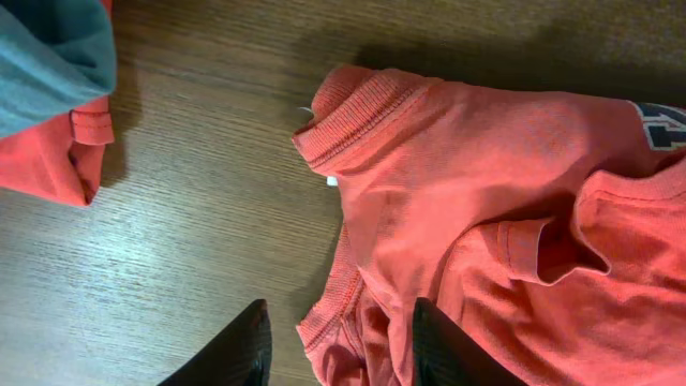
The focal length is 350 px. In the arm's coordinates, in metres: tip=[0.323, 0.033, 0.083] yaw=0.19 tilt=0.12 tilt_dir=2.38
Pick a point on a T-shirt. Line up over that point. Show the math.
T-shirt: pixel (512, 189)
Where the gripper would land: (352, 214)
Gap right in the picture ≈ 0.068 m
Gap up in the picture ≈ 0.015 m
Picture right, in the arm's axes = (cos(yaw), sin(yaw)) = (cos(0.19), sin(0.19)) = (0.982, 0.189)
Picture up, in the arm's axes = (-sin(yaw), cos(yaw)) = (-0.189, 0.982)
Move = gap right × picture right + gap up × picture up = 0.068 × (0.982, 0.189) + 0.015 × (-0.189, 0.982) = (0.064, 0.028) m
Target = tip + move = (0.323, 0.033) + (0.064, 0.028) = (0.387, 0.061) m
Length of the move = √(0.064² + 0.028²) = 0.070 m
Lined up already (within 0.02 m)? 0.070 ≥ 0.02, so no
